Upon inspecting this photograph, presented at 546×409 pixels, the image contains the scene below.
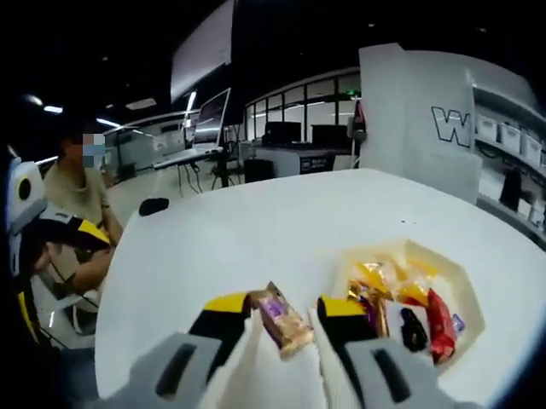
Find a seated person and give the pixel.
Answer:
(78,204)

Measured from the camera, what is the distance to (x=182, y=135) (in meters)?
4.849

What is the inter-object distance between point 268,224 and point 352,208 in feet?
0.735

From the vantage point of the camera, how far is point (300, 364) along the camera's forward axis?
11.4 centimetres

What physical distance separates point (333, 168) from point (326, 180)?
5.788 feet

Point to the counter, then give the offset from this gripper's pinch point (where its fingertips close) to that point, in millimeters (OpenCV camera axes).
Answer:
(256, 239), offset (-55, -9, 175)

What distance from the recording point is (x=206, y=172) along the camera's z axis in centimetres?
396.4

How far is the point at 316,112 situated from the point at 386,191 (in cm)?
360.1

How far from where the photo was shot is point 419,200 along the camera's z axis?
497mm

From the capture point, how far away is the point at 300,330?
13.9cm

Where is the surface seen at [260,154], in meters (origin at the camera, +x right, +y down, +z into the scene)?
(-0.329, -0.918, 2.688)

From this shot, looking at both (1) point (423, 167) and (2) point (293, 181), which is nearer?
(2) point (293, 181)

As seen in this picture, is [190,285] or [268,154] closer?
[190,285]

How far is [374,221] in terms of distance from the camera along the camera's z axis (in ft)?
1.182

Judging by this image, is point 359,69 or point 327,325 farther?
point 359,69

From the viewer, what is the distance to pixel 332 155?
223.5 centimetres

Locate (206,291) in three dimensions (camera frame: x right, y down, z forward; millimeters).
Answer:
(-93, 98, 191)

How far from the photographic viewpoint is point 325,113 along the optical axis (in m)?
3.264

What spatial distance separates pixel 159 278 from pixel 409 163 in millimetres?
2560
